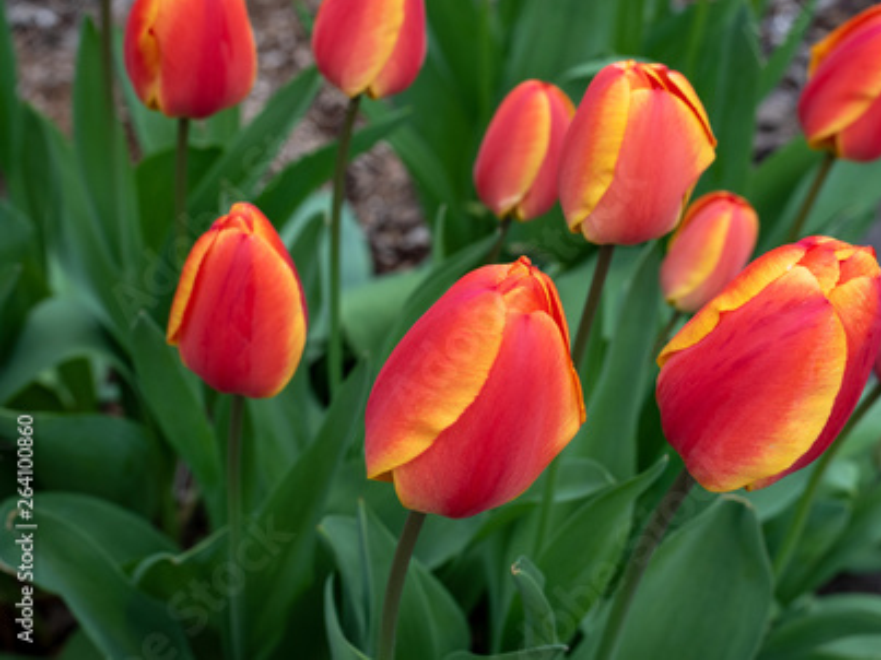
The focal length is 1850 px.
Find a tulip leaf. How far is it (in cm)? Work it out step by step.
Pixel: (624, 372)
Edges: (604, 464), (652, 243)
Apparent size = √((652 − 604)² + (464 − 243)²) = 226 px
Physical size ≈ 8.1 cm
Depth = focal length × physical size ÷ apparent size = 1850 × 8.1 ÷ 226 = 66.3 cm
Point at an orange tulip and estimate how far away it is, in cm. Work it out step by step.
Pixel: (475, 394)
Edges: (412, 508), (543, 274)
Apparent size = √((543 − 412)² + (508 − 274)²) = 268 px
Physical size ≈ 6.4 cm
Depth = focal length × physical size ÷ apparent size = 1850 × 6.4 ÷ 268 = 44.2 cm
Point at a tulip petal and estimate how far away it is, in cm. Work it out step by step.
Pixel: (755, 385)
Edges: (691, 475), (823, 293)
Apparent size = √((823 − 691)² + (475 − 293)²) = 225 px
Physical size ≈ 5.5 cm
Depth = focal length × physical size ÷ apparent size = 1850 × 5.5 ÷ 225 = 45.2 cm
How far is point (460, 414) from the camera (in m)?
0.442
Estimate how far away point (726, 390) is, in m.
0.460
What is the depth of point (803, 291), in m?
0.445
